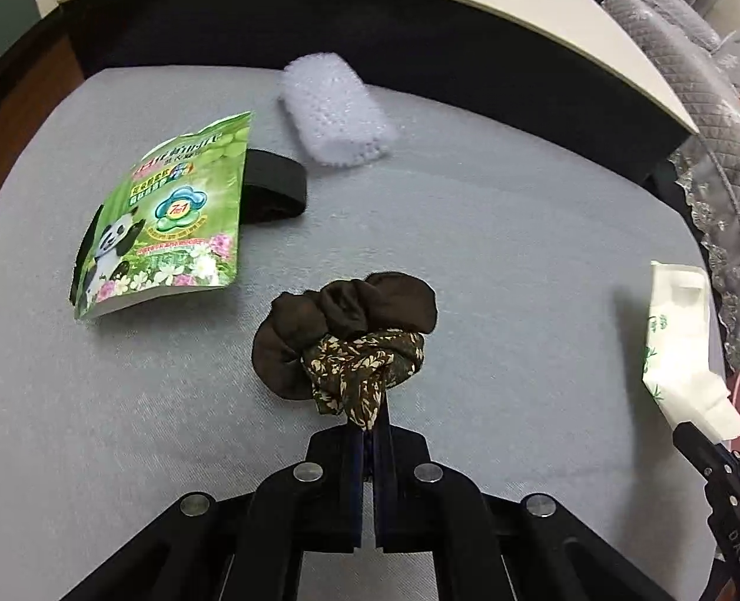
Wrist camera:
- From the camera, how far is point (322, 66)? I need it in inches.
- Point (322, 66) sits about 8.6 inches away.
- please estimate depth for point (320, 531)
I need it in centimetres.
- Maybe 6.3 centimetres.
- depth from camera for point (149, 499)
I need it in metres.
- About 0.141 metres.
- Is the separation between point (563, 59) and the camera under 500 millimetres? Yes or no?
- Yes
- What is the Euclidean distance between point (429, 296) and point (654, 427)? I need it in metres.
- The distance is about 0.236 metres.
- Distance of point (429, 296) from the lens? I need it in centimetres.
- Looks like 14.0 centimetres.
